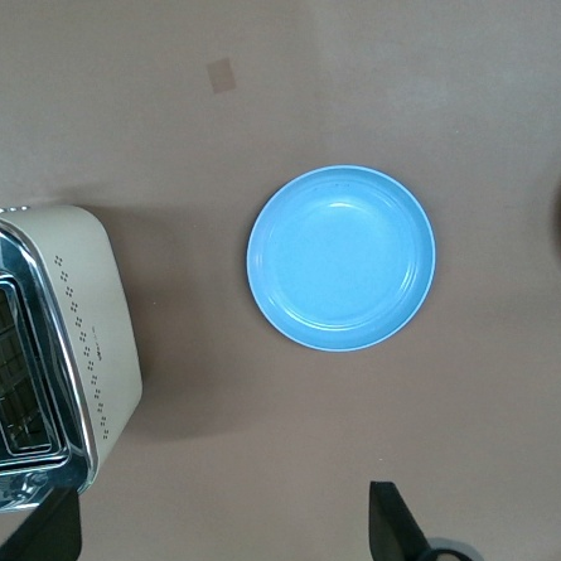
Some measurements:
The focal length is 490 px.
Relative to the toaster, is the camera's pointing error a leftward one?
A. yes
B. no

B. no

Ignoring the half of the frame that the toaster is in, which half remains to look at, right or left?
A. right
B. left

A. right

